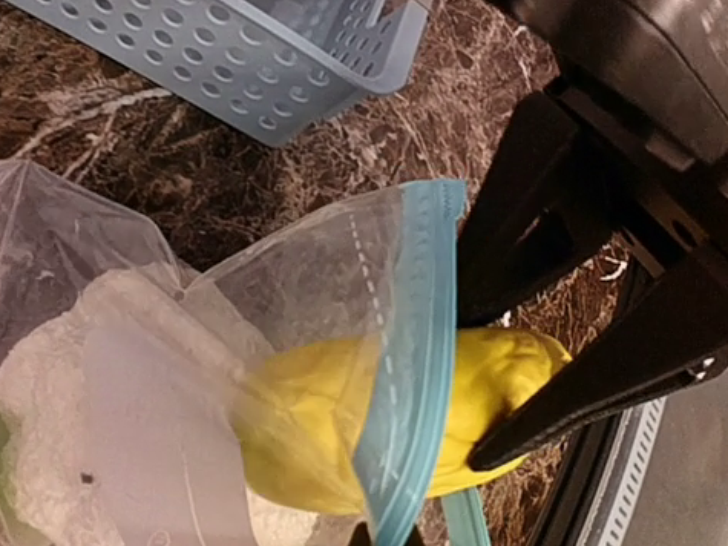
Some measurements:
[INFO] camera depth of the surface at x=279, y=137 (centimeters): 24
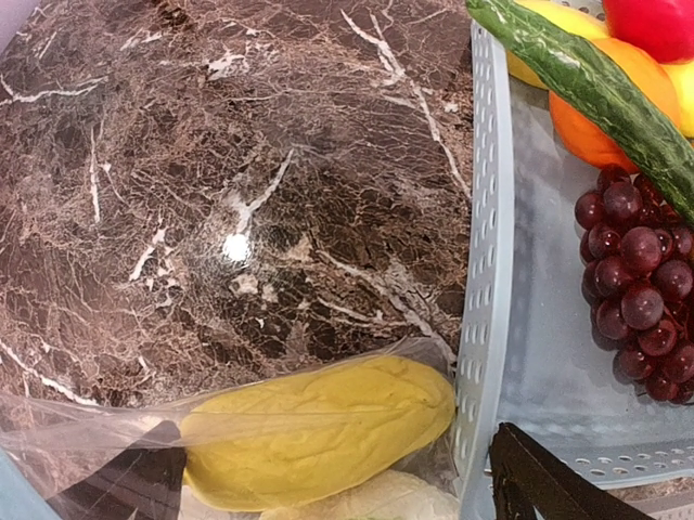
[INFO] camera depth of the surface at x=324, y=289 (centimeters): 19
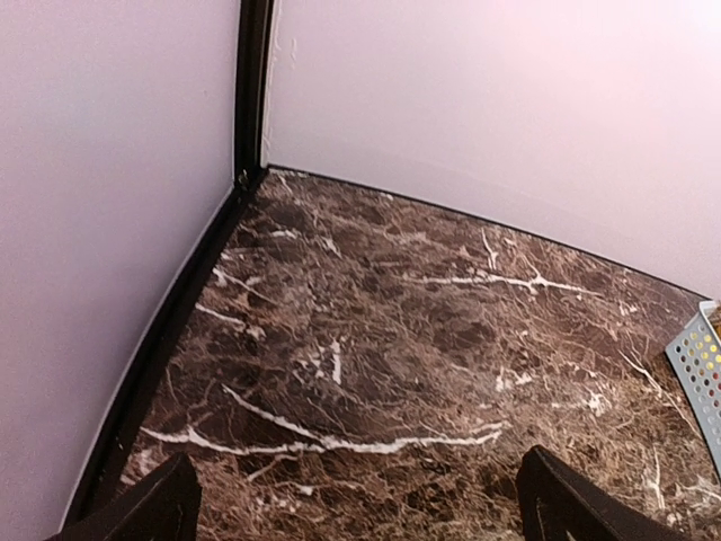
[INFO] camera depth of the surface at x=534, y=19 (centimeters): 33
